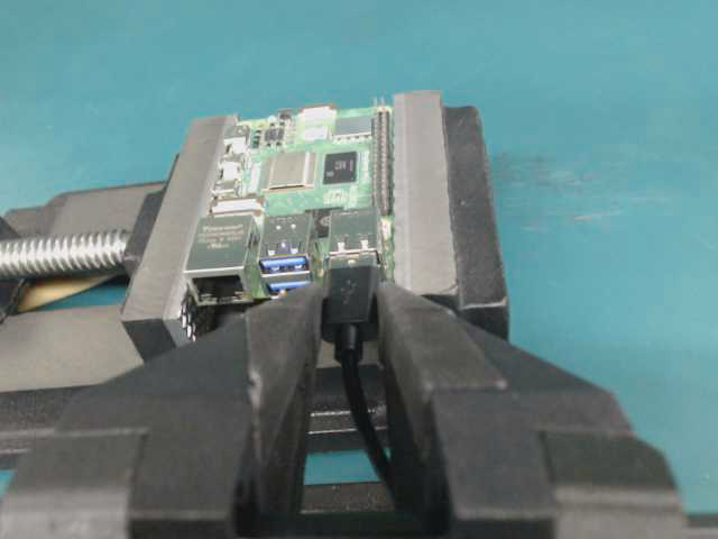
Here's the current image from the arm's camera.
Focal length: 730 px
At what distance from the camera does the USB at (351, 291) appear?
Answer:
16.6 cm
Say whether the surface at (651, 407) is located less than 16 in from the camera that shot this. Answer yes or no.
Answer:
Yes
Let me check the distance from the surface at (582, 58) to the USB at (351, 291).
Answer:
25.6 cm
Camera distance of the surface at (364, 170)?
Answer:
23.0 cm
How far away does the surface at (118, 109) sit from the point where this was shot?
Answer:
40.5 cm
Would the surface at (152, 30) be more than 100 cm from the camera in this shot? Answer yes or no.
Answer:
No
